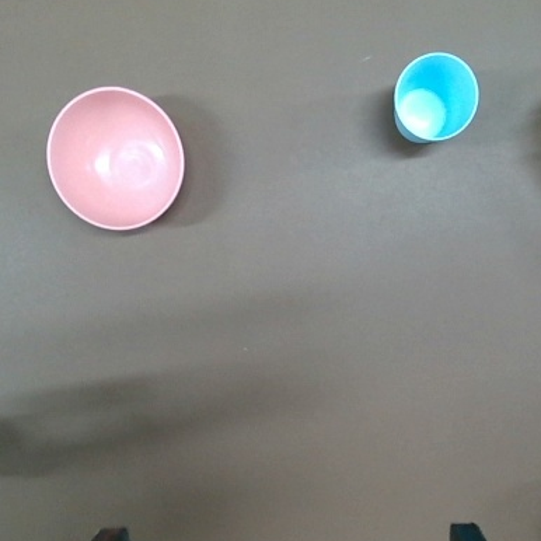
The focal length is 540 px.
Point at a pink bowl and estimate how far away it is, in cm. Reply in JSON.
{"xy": [115, 146], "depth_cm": 56.3}
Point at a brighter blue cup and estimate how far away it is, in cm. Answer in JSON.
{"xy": [435, 93], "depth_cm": 56.1}
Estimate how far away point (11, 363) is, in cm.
62.0
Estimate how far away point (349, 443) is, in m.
0.638
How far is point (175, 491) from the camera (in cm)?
65.0
